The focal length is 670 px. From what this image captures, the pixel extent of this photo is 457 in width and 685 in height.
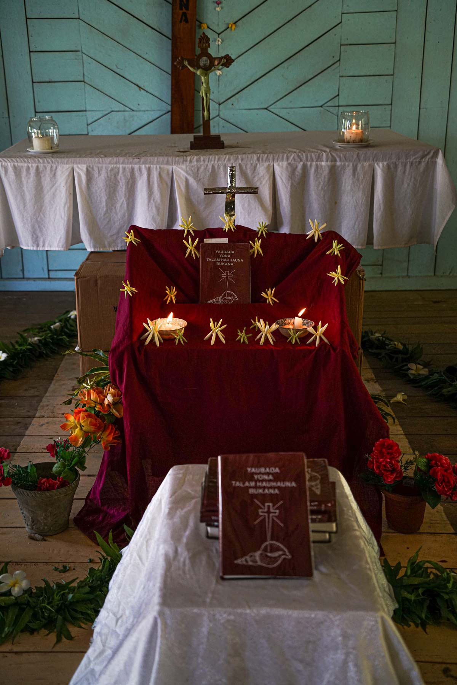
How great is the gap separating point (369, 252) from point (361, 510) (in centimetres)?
274

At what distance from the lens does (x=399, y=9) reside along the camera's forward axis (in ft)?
13.0

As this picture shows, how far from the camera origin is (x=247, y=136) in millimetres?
3455

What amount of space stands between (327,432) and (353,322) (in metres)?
0.65

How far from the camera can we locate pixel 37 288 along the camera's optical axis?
4.53 m

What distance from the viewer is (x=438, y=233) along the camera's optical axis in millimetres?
3133

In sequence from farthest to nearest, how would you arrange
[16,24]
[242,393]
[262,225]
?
[16,24]
[262,225]
[242,393]

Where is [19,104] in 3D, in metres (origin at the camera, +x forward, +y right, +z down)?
(4.17, -1.30, -1.48)

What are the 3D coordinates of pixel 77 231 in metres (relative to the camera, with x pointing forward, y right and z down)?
(3.21, -0.72, -0.53)

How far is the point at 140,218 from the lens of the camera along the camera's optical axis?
3076mm

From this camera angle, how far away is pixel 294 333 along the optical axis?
1.86 m

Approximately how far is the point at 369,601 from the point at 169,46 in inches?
148

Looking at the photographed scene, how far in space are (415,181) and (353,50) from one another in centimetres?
142

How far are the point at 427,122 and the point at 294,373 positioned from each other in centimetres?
297

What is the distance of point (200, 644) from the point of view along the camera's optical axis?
1.05 metres

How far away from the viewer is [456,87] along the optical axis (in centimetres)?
410

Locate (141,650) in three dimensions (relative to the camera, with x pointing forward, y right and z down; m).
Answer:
(1.06, -0.14, 0.49)

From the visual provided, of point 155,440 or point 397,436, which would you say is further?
point 397,436

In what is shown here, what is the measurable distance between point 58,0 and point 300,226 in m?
2.17

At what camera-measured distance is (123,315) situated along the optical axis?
1.94m

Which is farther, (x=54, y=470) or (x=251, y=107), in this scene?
(x=251, y=107)

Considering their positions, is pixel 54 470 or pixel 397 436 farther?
pixel 397 436

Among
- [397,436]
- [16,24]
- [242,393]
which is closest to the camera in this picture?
[242,393]
